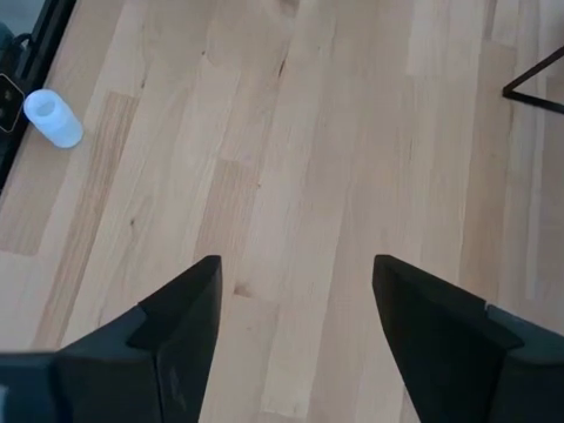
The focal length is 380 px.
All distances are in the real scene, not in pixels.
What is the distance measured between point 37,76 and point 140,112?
10.9cm

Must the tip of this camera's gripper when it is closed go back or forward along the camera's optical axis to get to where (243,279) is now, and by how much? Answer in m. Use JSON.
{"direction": "forward", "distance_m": 0.267}

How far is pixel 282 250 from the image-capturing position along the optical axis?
1.279 ft

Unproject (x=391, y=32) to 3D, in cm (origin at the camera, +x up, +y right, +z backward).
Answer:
(21.9, 13.4, -47.0)

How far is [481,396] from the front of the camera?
0.212 feet

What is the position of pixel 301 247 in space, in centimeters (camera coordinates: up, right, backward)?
(-3.7, 1.9, -39.5)

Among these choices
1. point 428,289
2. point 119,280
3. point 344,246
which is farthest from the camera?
point 344,246

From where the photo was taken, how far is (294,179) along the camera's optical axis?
407mm

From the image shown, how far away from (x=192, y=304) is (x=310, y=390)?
0.34 meters

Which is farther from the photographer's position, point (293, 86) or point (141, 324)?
point (293, 86)

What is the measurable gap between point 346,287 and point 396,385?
0.356ft

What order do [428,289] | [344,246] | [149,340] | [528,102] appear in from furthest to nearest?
[528,102], [344,246], [428,289], [149,340]

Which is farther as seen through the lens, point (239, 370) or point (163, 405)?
point (239, 370)

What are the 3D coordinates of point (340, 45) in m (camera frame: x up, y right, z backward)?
(0.196, 0.068, -0.451)

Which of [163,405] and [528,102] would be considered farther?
[528,102]

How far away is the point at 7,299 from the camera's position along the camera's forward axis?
1.088 ft

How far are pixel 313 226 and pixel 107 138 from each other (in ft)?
0.75

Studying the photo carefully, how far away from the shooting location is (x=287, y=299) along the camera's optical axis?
382mm

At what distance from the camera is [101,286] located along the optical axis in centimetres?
34.9

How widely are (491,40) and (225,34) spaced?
13.43 inches

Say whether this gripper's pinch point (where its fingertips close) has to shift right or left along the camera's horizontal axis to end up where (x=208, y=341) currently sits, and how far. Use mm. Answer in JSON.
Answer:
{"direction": "left", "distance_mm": 22}

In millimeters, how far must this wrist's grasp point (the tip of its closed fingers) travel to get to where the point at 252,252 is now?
277

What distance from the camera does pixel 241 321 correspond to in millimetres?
369

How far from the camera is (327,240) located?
1.318ft

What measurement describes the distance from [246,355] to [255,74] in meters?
0.29

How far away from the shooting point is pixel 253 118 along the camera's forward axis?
0.41m

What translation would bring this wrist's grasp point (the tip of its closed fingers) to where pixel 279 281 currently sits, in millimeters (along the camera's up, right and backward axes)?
(-52, -8, -273)
